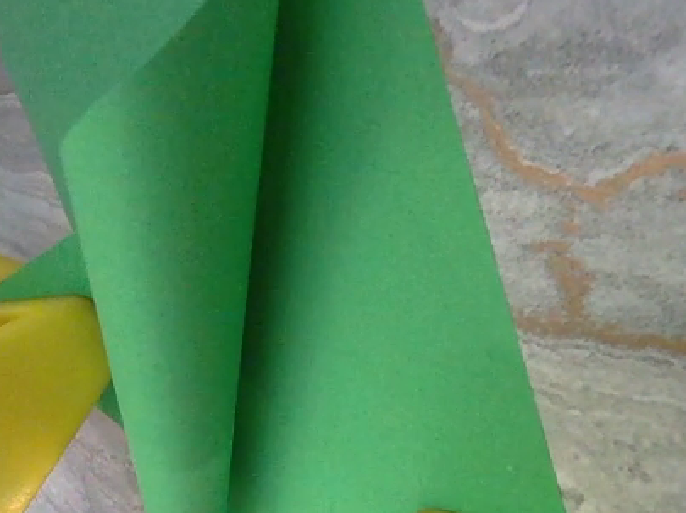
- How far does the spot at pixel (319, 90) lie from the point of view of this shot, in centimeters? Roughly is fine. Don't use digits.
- Eight centimetres
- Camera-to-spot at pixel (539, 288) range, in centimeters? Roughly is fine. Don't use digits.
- Seven centimetres
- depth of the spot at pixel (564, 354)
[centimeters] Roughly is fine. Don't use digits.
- Seven centimetres
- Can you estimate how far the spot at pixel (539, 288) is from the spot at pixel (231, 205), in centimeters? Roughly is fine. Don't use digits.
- Four centimetres
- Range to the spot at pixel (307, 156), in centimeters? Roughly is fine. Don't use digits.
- Eight centimetres
